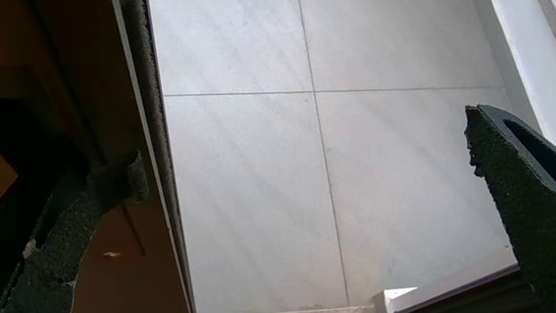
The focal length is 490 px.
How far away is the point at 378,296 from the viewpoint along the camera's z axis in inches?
47.13

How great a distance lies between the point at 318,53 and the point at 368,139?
31.1 cm

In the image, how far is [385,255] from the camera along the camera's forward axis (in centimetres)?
128.5

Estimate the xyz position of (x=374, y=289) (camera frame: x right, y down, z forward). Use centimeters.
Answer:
(24.1, 33.6, 124.6)

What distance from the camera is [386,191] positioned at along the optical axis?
1.36m

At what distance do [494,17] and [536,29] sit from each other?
18.6 centimetres

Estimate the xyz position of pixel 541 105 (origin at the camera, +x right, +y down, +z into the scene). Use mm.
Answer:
(761, -147, 1435)

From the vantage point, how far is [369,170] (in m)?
1.37

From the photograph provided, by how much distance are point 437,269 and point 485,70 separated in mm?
681

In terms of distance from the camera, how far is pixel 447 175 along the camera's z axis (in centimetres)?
140.4

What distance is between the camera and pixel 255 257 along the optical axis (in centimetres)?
123.0

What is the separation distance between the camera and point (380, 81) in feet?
4.90

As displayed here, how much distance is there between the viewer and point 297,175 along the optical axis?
1.33m

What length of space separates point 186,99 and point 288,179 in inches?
14.58

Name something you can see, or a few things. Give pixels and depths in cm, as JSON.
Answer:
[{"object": "tiled balcony floor", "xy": [338, 96], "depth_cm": 144.8}]
